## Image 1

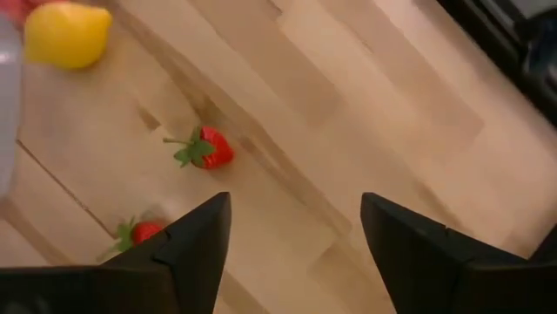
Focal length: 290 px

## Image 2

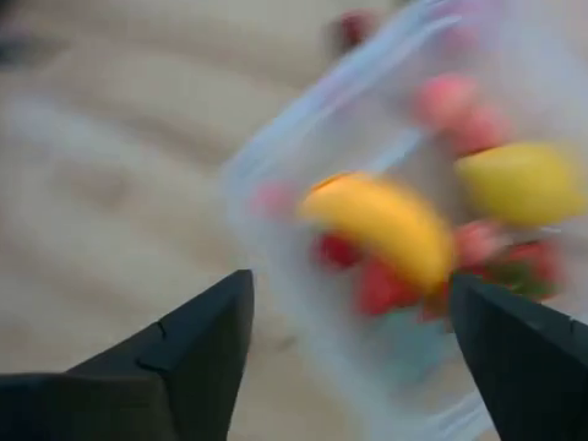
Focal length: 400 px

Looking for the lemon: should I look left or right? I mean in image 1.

Left.

